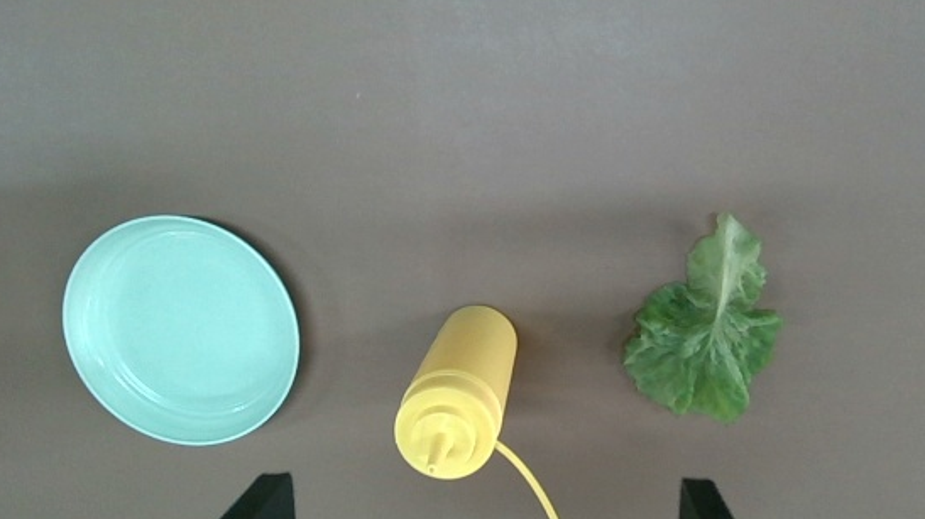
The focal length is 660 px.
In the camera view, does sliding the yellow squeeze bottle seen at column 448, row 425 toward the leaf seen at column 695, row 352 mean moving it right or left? Right
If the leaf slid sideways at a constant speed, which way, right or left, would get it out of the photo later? Left
